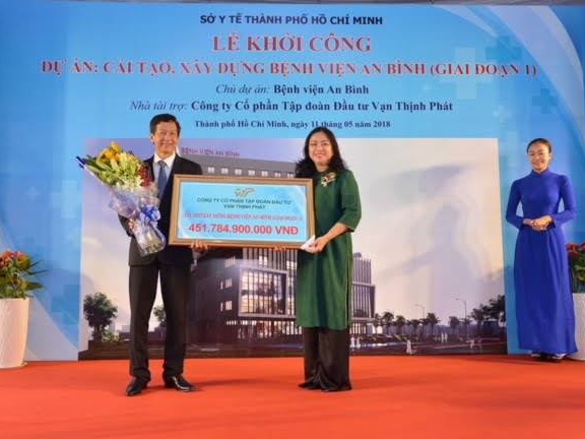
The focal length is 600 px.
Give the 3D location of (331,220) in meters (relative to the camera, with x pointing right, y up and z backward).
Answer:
(0.21, 0.00, -3.23)

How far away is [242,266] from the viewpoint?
4.95 meters

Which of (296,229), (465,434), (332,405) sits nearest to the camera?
(465,434)

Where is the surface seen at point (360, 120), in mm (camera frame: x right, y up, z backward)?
(577, 846, -5129)

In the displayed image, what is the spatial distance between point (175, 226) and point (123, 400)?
2.88ft

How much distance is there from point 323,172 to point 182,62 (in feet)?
7.84

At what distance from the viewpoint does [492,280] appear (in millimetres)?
4993

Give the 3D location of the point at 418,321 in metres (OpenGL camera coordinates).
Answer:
(1.05, -0.85, -4.97)

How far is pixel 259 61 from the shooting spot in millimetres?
5166

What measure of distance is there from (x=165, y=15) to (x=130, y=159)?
8.78 ft

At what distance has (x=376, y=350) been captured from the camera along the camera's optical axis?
4.98 m

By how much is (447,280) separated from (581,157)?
1.60m

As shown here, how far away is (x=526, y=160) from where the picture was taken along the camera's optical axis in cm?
509

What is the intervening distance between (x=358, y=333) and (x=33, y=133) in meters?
3.16

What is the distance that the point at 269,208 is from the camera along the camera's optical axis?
10.5ft

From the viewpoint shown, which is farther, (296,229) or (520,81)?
(520,81)

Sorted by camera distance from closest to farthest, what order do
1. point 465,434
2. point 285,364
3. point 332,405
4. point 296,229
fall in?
1. point 465,434
2. point 332,405
3. point 296,229
4. point 285,364

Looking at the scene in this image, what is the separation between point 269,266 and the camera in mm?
4986

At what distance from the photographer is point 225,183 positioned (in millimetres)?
3223

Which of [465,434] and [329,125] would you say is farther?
[329,125]

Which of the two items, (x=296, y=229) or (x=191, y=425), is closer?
(x=191, y=425)

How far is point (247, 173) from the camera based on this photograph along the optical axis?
502cm

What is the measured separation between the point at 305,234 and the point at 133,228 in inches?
34.4
